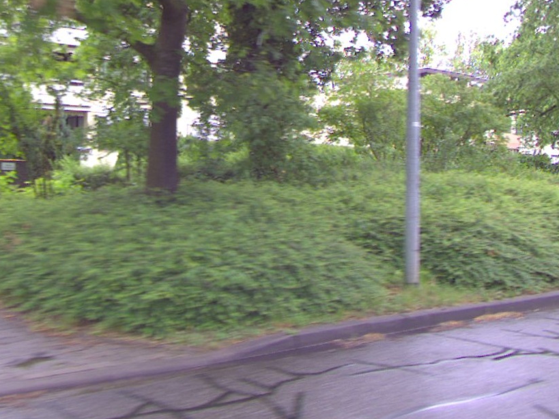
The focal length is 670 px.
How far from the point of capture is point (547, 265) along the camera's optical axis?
33.8 feet

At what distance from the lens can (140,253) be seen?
6.97 metres

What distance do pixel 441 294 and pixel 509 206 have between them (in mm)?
3624

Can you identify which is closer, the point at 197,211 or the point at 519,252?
the point at 197,211

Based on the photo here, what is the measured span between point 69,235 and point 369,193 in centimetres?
538

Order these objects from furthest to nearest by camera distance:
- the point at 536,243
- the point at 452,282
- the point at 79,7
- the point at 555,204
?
the point at 555,204
the point at 536,243
the point at 452,282
the point at 79,7

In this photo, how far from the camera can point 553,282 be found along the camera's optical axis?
1026cm

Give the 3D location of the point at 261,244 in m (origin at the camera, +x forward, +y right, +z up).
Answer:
(7.42, -0.21, -0.36)

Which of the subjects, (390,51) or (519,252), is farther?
(390,51)

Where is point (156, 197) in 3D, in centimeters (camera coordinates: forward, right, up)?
(946, -174, 16)

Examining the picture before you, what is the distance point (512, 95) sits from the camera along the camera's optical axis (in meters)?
24.2

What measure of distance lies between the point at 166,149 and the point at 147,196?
0.84m

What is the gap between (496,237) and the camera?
10.0 metres

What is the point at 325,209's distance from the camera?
9.98 metres

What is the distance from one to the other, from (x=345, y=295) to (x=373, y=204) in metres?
3.05

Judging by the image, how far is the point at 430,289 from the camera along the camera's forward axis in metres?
8.88

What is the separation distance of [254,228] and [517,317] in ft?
12.8

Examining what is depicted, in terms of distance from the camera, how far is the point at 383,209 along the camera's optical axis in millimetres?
10353

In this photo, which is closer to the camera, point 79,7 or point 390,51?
point 79,7

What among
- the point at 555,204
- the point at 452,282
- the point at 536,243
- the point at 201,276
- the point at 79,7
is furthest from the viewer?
the point at 555,204

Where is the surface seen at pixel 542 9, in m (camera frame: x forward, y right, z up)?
(24.20, 8.48, 6.41)

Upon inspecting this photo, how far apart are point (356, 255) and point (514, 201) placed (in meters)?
4.66

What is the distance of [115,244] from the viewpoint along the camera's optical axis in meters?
7.07
